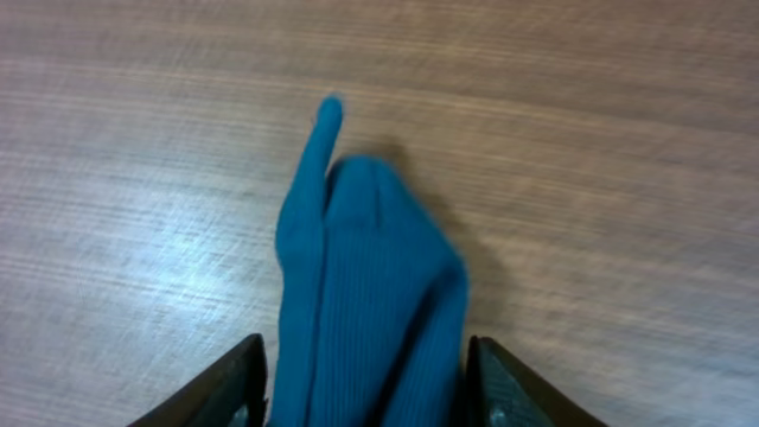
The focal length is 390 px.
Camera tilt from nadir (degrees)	15
